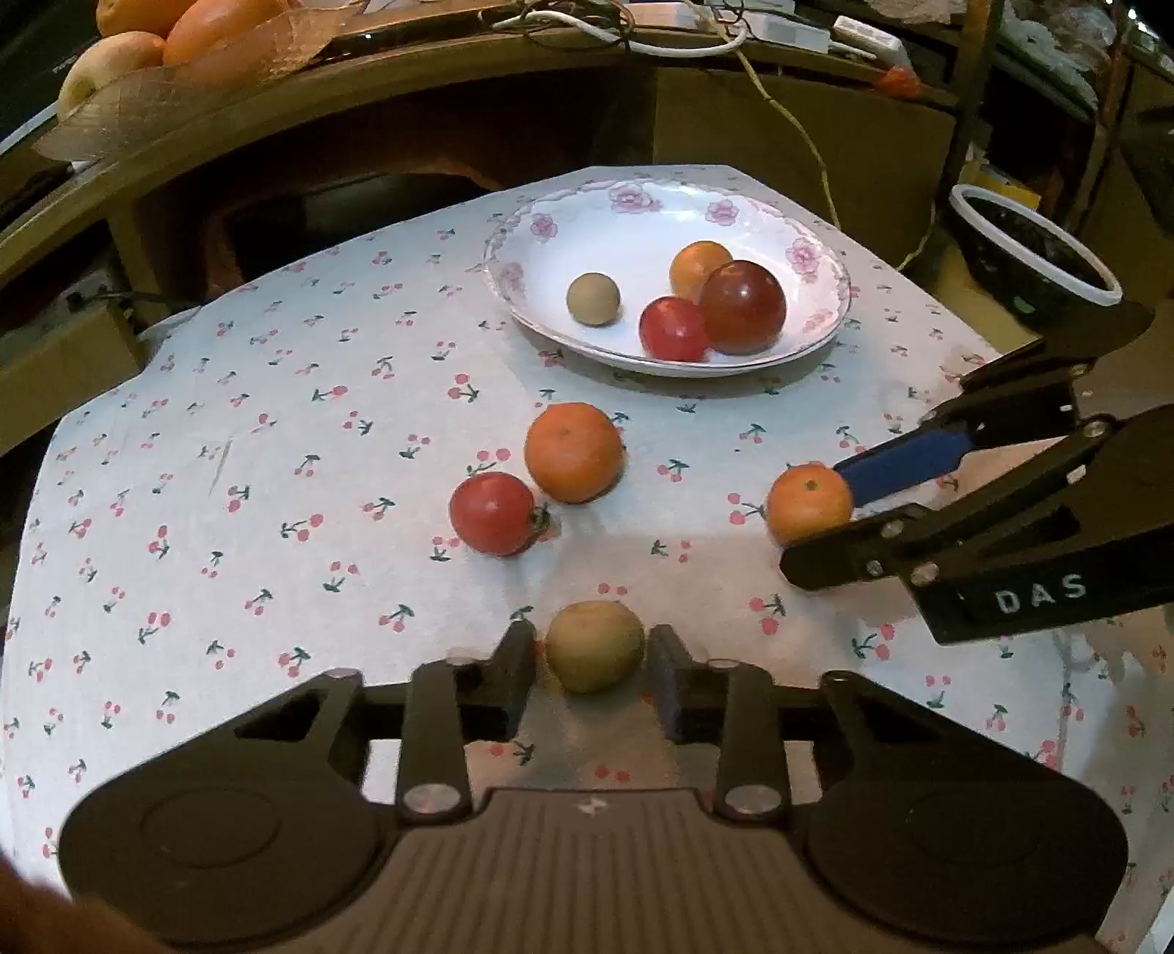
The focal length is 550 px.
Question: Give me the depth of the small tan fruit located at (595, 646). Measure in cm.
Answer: 13.8 cm

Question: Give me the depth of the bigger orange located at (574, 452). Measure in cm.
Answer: 18.1 cm

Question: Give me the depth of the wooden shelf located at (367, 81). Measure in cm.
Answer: 23.0 cm

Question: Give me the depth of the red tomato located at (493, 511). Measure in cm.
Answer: 17.0 cm

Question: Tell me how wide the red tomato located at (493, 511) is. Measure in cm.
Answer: 3.0 cm

